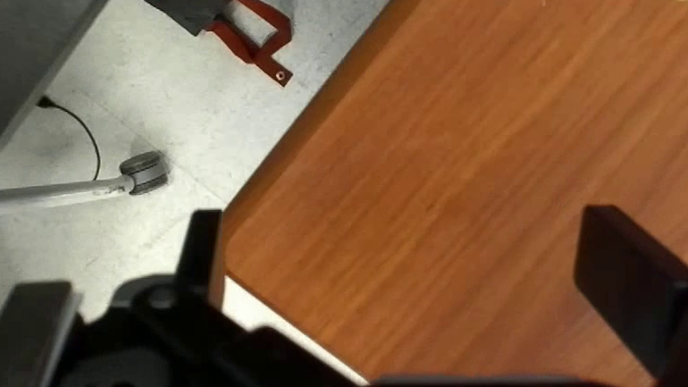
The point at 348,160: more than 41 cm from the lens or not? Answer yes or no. No
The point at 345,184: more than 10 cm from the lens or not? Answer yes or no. Yes
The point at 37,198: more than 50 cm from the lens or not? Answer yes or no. Yes
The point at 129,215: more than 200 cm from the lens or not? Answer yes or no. No
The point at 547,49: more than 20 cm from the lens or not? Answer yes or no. Yes
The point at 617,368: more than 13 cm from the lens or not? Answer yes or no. Yes
